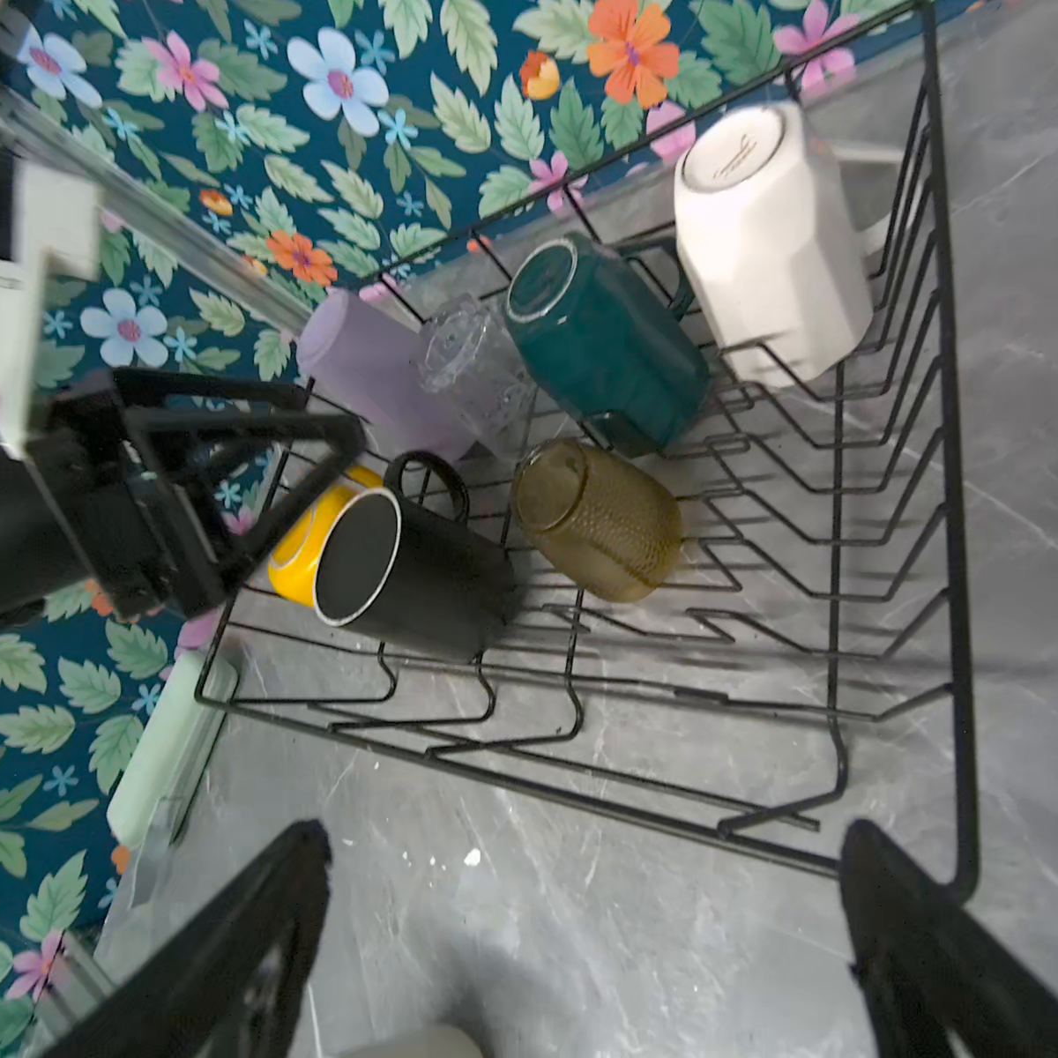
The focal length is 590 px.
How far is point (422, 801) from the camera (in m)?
0.41
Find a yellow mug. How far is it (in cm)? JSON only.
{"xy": [292, 567], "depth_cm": 38.2}
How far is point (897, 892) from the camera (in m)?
0.08
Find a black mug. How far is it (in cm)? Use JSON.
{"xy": [415, 585], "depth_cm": 33.1}
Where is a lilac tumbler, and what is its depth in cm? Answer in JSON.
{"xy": [356, 350], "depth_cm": 40.8}
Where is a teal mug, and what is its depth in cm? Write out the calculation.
Pixel: (615, 361)
Opposite edges: (573, 232), (649, 452)
Apparent size = sqrt((649 - 573)^2 + (452 - 232)^2) = 233 px
True size ≈ 12.1 cm
Depth = focal length * true size / apparent size = 590 * 12.1 / 233 = 30.6 cm
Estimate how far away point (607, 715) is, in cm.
35.0
